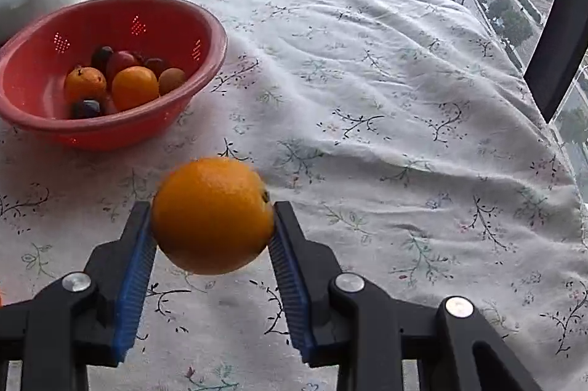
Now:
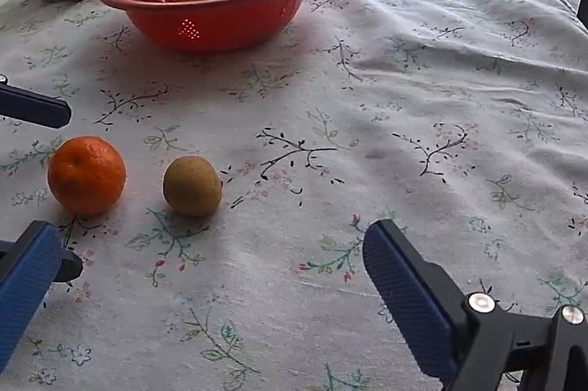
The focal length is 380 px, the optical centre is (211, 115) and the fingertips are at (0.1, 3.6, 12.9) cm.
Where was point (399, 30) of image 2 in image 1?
[299, 130]
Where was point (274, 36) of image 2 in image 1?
[162, 133]
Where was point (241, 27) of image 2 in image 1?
[118, 138]
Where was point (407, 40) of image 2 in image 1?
[304, 146]
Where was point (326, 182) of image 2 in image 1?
[170, 330]
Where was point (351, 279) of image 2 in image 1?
out of view
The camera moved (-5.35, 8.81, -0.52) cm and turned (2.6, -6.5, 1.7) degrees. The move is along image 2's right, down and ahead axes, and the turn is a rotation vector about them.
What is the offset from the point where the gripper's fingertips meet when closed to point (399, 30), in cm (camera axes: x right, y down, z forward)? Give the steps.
In image 1: (299, 130)
Lens distortion: too large to triangulate
Depth ≈ 26.6 cm
Right of the camera ≈ 14.7 cm
Down from the camera ≈ -6.7 cm
Offset = (right, down, depth) − fingertips = (14.7, -6.7, 26.6) − (0.1, 3.6, 12.9) = (14.6, -10.3, 13.7) cm
Between the fingers? no
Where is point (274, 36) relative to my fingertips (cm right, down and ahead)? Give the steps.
In image 1: (162, 133)
Lens distortion: small
Corrected for the turn = (162, 133) rotated by (-2.6, 6.5, -1.7) degrees = (206, 151)
Disparity in y = 151 − 36 = 115 px
Pixels from centre = 151 − 115 = 36 px
Depth = (focal length × move down − pixels from centre × move ahead) / disparity = (380 × 8.81 − 36 × (-0.52)) / 115 = (3347.8 − (-18.72)) / 115 = 3366.52 / 115 = 29.3 cm
Right of the camera ≈ 5.0 cm
Down from the camera ≈ -6.3 cm
Offset = (right, down, depth) − fingertips = (5.0, -6.3, 29.3) − (0.1, 3.6, 12.9) = (4.9, -9.9, 16.4) cm
Between the fingers? no
